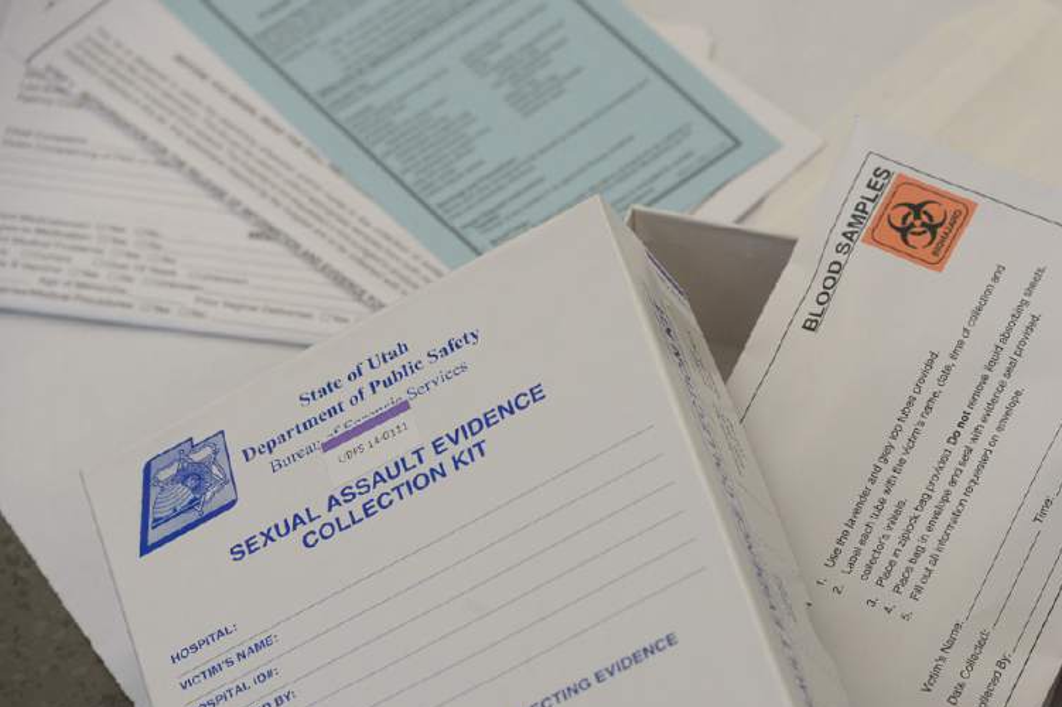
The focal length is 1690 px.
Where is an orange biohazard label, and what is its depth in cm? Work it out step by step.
Location: (919, 222)
Endpoints: (870, 224), (969, 221)
Apparent size = √((969 - 870)² + (224 - 221)²) = 99 px
Real size ≈ 2.9 cm
Distance from the camera = focal length · real size / apparent size = 1690 · 2.9 / 99 = 49.5 cm
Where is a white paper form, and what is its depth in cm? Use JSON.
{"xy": [966, 440], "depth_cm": 48.0}
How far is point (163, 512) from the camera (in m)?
0.446
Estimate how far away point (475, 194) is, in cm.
64.2
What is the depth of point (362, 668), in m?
0.420
